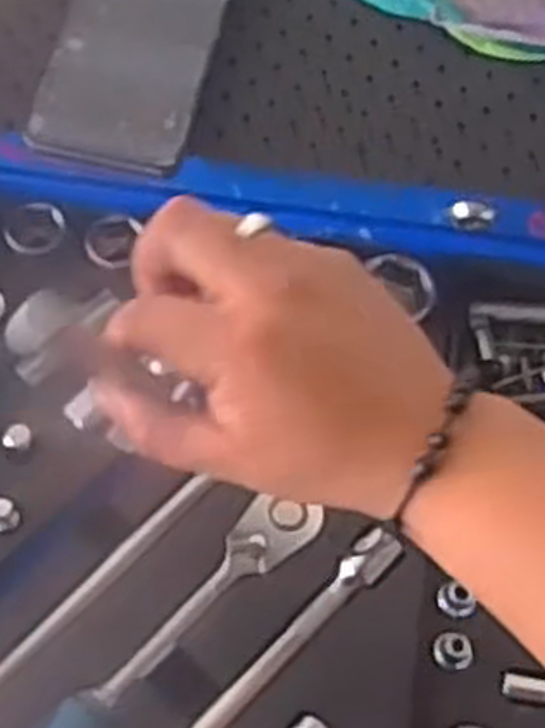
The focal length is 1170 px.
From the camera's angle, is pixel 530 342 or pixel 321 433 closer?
pixel 321 433

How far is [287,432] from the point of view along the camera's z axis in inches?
15.94

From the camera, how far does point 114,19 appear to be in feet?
1.87

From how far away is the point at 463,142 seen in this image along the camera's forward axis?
56.7 cm

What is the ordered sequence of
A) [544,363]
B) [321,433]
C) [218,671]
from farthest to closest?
1. [544,363]
2. [218,671]
3. [321,433]

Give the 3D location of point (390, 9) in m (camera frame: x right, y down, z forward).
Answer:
(0.056, -0.173, 0.596)

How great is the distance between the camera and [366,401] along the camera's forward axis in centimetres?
40.6

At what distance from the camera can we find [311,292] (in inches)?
16.16

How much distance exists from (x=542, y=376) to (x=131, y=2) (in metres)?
0.28

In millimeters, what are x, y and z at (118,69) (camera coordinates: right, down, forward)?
(-73, -138, 558)

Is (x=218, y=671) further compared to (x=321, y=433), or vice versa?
(x=218, y=671)

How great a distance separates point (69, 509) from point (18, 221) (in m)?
0.16

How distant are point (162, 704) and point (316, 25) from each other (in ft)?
1.10

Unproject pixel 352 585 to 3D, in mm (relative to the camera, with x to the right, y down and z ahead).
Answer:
(37, 104, 553)

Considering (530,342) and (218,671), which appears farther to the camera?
(530,342)

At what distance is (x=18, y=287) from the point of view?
0.62 m

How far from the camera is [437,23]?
0.59 metres

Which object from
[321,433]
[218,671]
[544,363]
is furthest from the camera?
[544,363]

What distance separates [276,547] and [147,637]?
7.4 centimetres

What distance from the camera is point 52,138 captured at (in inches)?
21.62

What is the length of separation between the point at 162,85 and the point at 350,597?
0.26m

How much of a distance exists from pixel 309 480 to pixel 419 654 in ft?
0.54

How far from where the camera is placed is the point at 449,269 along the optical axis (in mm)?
617
